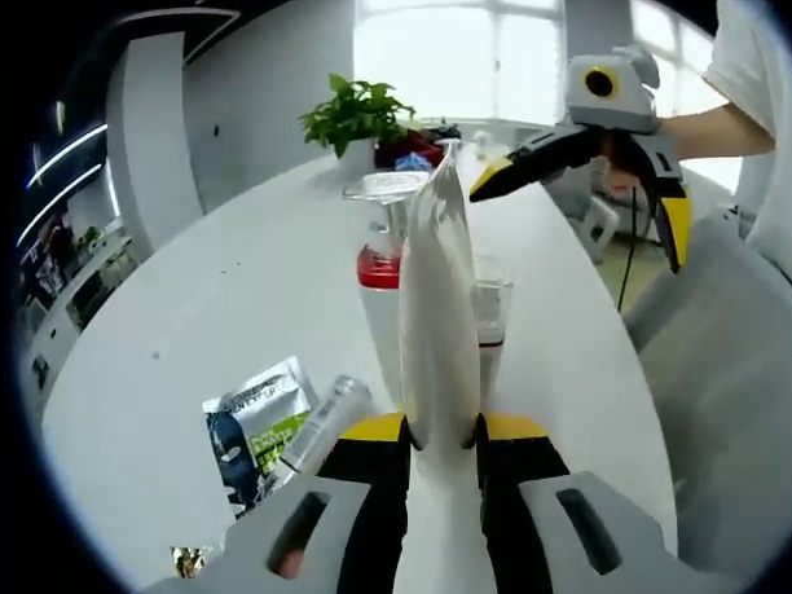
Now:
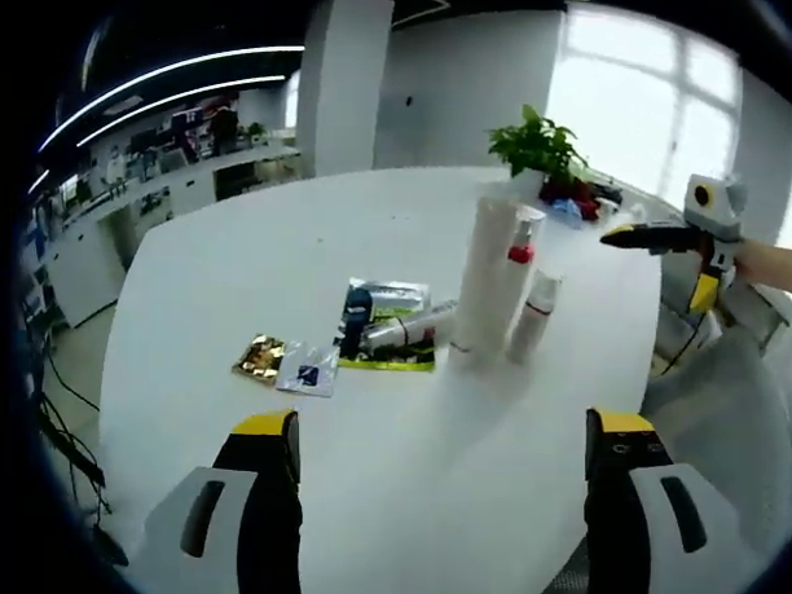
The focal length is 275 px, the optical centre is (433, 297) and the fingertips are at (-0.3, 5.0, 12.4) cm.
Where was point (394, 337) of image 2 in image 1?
[304, 480]
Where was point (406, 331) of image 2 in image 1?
[314, 463]
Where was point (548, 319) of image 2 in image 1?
[501, 348]
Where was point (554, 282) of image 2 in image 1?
[494, 291]
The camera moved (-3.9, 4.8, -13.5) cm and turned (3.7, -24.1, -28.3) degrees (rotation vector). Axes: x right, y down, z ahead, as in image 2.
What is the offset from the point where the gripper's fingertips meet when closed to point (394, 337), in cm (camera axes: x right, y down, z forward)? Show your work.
In image 1: (304, 480)
Lens distortion: too large to triangulate
Depth ≈ 29.0 cm
Right of the camera = (x − centre x) × depth / focal length = (394 − 433) × 29.0 / 275 = -4.1 cm
Down from the camera = (y − centre y) × depth / focal length = (337 − 297) × 29.0 / 275 = 4.2 cm
Offset = (right, down, depth) − fingertips = (-4.1, 4.2, 29.0) − (-0.3, 5.0, 12.4) = (-3.8, -0.8, 16.6) cm
Is that point where the fingertips would close? no
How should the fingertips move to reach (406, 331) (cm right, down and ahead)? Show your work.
In image 1: (314, 463)
Lens distortion: too large to triangulate
Depth ≈ 29.4 cm
Right of the camera = (x − centre x) × depth / focal length = (406 − 433) × 29.4 / 275 = -2.9 cm
Down from the camera = (y − centre y) × depth / focal length = (331 − 297) × 29.4 / 275 = 3.6 cm
Offset = (right, down, depth) − fingertips = (-2.9, 3.6, 29.4) − (-0.3, 5.0, 12.4) = (-2.6, -1.4, 17.0) cm
Is that point where the fingertips would close? no
